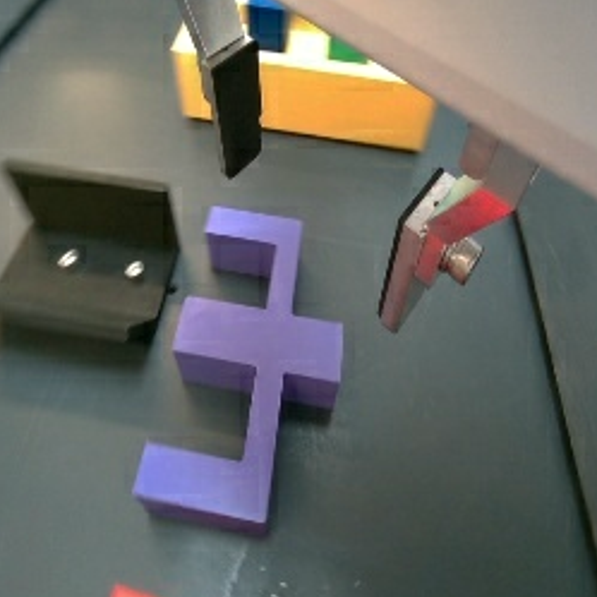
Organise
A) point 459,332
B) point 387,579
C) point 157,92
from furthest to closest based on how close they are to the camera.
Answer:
point 157,92, point 459,332, point 387,579

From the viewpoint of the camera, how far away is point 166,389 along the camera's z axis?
239 mm

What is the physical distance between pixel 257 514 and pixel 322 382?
66 millimetres

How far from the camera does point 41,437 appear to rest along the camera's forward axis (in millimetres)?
220

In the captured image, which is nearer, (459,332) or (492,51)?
(492,51)

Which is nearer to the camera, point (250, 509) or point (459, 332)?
point (250, 509)

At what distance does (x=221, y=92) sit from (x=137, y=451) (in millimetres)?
162

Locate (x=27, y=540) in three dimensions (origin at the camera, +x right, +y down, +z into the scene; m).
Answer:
(-0.146, 0.098, 0.196)

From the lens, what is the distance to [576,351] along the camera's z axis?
24.7cm

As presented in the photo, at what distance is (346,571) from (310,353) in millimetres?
91

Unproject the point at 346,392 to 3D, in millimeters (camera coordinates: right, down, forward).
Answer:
(31, 46, 246)

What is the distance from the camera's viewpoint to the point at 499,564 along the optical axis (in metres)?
0.20

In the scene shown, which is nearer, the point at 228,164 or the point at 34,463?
the point at 228,164

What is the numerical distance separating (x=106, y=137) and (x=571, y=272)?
1.303 ft

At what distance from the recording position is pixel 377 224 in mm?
317

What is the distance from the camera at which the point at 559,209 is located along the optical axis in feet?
0.96

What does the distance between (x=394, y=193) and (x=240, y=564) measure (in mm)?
253

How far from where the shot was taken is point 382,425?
0.24m

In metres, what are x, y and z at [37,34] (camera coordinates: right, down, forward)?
(-0.303, -0.230, 0.425)

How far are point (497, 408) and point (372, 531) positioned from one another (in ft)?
0.35

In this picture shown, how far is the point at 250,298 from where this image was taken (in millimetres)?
276

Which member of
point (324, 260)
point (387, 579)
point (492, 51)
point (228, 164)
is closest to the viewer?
point (492, 51)

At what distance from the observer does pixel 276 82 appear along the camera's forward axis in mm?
331
